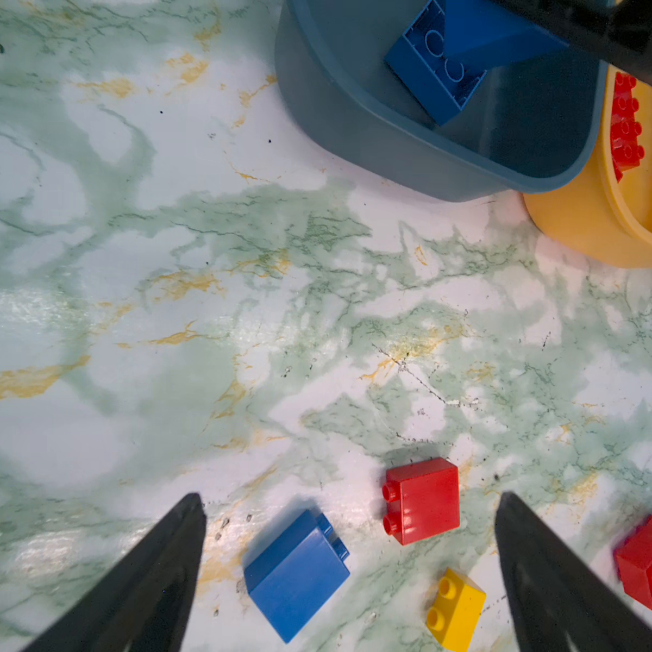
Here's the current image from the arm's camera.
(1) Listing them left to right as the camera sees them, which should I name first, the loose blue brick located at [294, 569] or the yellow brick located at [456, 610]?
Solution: the loose blue brick
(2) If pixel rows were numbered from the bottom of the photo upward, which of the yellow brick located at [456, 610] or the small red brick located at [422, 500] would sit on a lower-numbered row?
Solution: the yellow brick
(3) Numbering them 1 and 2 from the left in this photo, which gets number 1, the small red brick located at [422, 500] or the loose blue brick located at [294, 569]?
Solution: the loose blue brick
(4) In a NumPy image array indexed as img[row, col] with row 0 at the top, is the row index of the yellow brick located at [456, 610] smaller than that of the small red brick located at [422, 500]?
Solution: no
